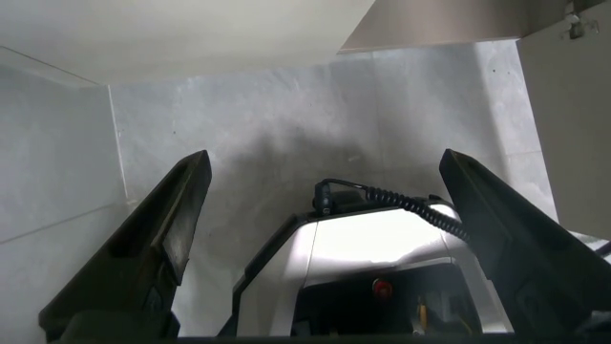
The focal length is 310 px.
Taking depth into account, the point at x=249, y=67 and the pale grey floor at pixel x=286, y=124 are seven inches apart.
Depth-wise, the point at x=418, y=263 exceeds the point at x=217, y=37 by five inches.
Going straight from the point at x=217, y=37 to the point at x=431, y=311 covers twenty inches.
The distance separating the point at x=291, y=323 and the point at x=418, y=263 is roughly eight inches.
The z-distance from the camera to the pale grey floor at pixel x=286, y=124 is twenty-seven inches.
